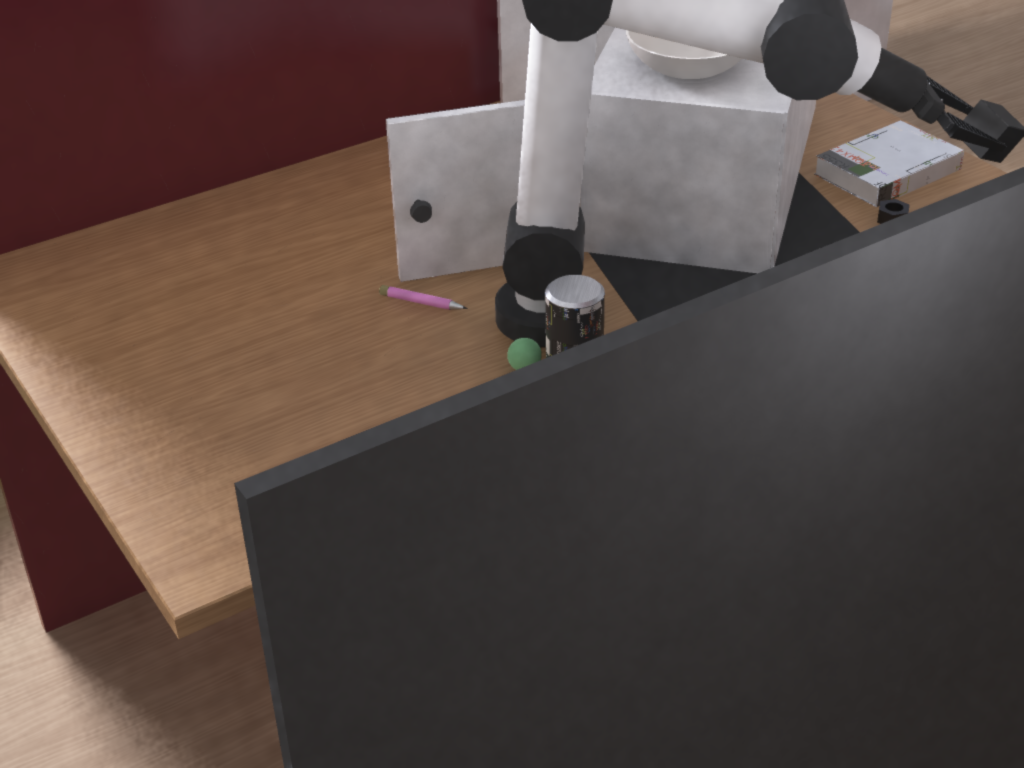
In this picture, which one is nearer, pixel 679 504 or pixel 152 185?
pixel 679 504

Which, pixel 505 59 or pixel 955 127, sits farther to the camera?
pixel 505 59

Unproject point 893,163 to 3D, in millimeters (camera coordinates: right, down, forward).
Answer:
(526, -304, 2072)

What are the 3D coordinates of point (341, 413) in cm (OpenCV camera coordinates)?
(-19.2, 3.3, 169.6)

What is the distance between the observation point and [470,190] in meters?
1.857

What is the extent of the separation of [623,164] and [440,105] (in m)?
0.490

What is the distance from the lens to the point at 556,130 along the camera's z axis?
1.643 meters

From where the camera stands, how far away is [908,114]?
3.706 m

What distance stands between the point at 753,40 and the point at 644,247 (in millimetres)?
462

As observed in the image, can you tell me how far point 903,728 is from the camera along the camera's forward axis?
1.749 metres

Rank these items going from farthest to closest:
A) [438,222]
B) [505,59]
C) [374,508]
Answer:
[505,59] → [438,222] → [374,508]

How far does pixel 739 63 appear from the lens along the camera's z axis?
188.6 cm

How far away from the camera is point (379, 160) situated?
2.177 meters

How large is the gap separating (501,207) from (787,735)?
727 millimetres

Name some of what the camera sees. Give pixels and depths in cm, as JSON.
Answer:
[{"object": "ball", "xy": [523, 353], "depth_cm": 172.5}, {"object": "marker", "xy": [419, 298], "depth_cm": 186.4}]

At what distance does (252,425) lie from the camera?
1.683m

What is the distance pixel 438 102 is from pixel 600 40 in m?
0.261

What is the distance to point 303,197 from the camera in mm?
2095
